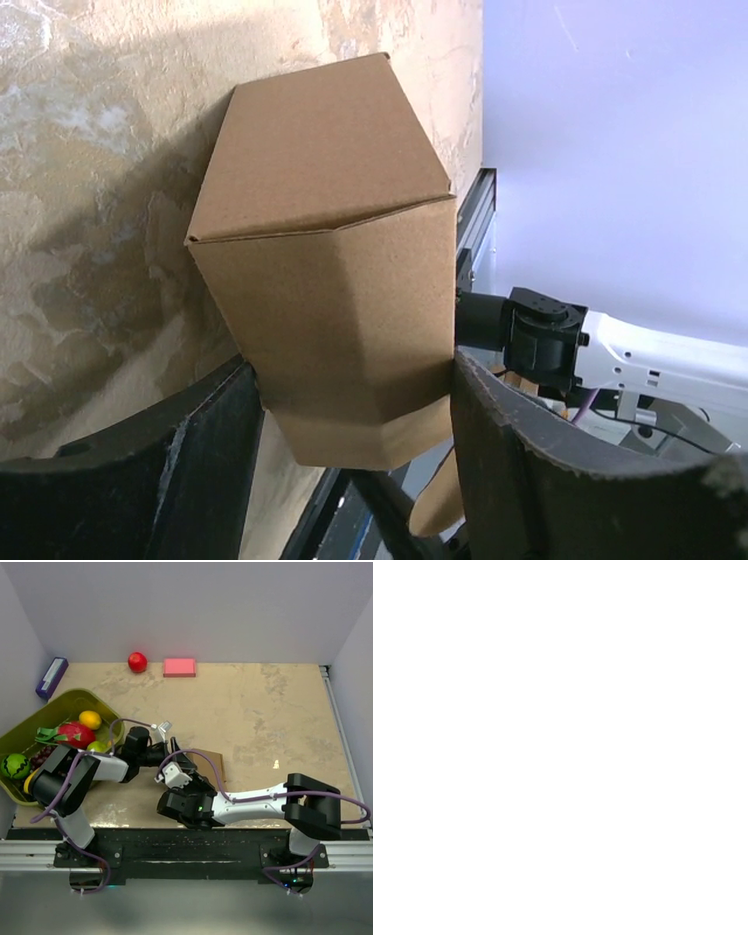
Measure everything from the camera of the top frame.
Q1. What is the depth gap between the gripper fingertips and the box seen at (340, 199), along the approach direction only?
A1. 0.007 metres.

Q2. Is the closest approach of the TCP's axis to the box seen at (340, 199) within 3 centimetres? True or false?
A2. False.

